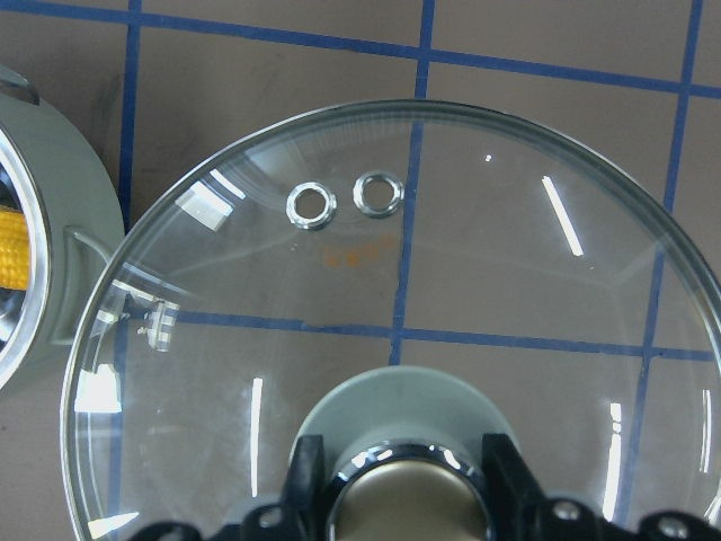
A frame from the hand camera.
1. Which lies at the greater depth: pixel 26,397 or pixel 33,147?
Pixel 26,397
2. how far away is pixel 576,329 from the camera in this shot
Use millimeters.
442 mm
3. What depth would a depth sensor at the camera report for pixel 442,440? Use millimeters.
136 mm
